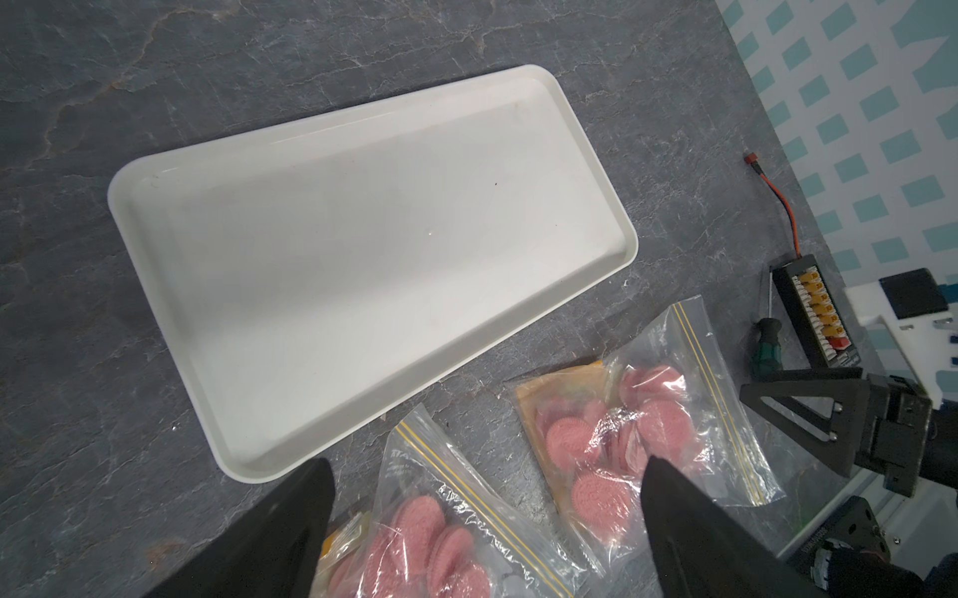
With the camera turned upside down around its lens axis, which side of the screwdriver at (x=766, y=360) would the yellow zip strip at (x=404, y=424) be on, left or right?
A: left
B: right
B
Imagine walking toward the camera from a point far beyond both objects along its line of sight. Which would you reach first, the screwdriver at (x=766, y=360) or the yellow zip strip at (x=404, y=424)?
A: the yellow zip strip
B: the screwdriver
B
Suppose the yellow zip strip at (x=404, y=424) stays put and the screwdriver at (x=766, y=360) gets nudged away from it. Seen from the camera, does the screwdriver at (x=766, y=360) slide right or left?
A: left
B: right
B
